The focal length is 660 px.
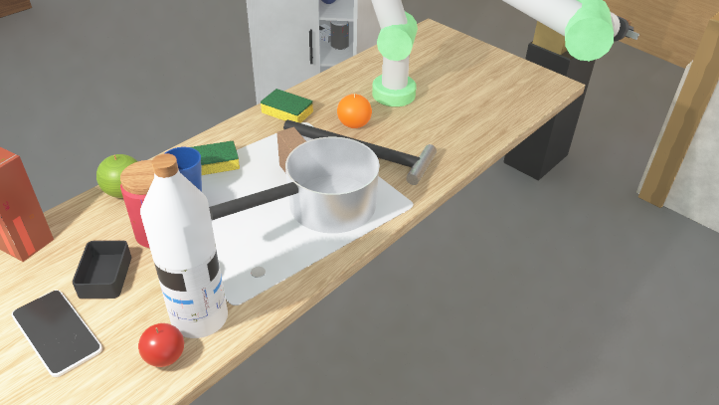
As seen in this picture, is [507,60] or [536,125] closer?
[536,125]

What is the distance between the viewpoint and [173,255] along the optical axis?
90.2cm

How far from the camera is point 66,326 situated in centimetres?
102.6

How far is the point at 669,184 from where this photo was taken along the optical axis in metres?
2.471

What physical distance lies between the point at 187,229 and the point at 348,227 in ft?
1.249

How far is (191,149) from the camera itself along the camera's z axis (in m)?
1.228

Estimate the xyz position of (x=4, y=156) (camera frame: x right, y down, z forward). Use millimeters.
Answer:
(-552, -71, 1054)

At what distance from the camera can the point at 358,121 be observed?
1.418 meters

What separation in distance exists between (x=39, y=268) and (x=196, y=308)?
33.5 centimetres

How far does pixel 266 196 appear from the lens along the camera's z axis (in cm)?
111.6

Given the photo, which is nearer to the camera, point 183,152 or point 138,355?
point 138,355

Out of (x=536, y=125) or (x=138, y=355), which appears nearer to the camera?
(x=138, y=355)

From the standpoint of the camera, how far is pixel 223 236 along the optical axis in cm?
119.0

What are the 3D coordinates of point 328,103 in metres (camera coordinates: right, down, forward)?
(-0.071, -0.227, 1.526)

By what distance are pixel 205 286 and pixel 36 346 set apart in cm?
27.7

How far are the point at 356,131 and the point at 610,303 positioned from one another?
1.230 metres

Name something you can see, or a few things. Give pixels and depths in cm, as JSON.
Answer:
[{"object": "box", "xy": [5, 200], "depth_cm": 106.3}, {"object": "bottle", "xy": [184, 251], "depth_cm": 90.0}, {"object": "sponge", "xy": [218, 157], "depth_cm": 131.0}]

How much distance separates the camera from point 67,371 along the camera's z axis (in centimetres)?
97.2
